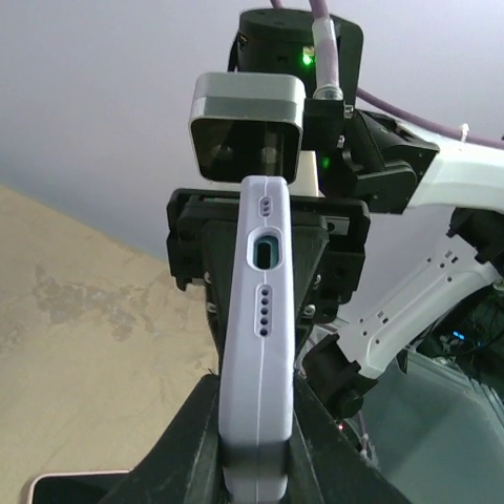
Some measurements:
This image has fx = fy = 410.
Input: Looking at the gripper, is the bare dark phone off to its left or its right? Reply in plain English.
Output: In the photo, the bare dark phone is found to the left of the gripper.
